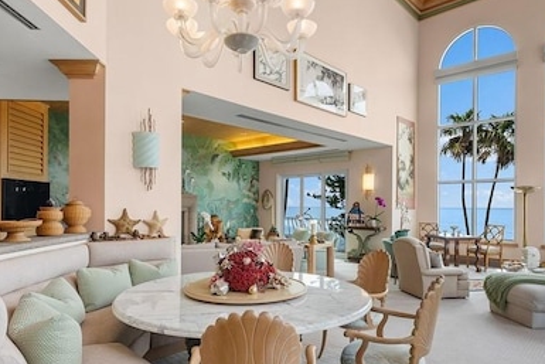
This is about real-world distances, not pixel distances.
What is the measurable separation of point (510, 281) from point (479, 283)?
6.67 feet

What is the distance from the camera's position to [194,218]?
8767 millimetres

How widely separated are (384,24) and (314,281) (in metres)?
6.83

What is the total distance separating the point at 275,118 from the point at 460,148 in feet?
16.7

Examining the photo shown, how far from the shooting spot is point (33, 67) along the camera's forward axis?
3.88 meters

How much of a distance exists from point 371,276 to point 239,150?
7424 millimetres

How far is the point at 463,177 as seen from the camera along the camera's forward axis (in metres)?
8.53

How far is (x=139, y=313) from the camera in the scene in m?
1.93

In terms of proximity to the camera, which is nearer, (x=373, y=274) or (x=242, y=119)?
(x=373, y=274)

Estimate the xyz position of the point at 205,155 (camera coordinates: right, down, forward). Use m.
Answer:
(-1.60, -0.62, 9.50)

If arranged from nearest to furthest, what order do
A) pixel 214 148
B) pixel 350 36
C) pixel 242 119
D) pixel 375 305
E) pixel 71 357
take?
pixel 71 357 → pixel 375 305 → pixel 242 119 → pixel 350 36 → pixel 214 148

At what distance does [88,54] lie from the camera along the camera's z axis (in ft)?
11.8

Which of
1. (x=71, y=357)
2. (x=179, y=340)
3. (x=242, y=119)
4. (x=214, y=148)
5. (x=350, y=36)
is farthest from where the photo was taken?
(x=214, y=148)

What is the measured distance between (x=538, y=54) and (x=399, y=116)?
110 inches

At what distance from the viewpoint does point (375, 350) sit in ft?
7.16

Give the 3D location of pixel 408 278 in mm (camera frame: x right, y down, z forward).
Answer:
(1939, 1380, 5330)

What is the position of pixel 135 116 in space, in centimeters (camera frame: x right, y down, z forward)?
(-140, -65, 407)

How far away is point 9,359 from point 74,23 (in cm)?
276

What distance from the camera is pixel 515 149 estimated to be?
304 inches

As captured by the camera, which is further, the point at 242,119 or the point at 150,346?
the point at 242,119

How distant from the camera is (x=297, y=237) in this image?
822cm

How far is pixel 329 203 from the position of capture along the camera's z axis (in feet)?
32.6

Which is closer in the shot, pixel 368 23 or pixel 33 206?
pixel 33 206
